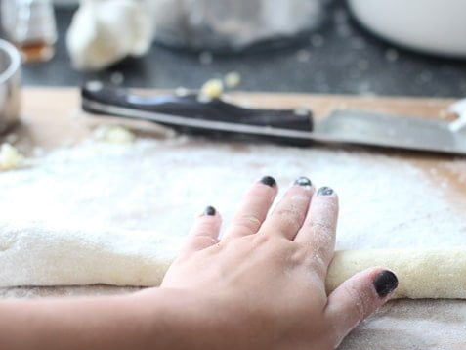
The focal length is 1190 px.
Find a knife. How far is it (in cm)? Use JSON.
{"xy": [292, 123], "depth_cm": 69.1}
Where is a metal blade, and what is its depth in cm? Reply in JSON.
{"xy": [410, 133], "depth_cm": 69.4}
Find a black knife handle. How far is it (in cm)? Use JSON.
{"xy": [196, 111], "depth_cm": 69.7}
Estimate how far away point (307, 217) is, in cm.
60.1
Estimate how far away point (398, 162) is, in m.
0.685
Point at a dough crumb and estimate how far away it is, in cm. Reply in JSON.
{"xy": [113, 134], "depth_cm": 70.6}
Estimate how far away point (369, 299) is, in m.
0.561
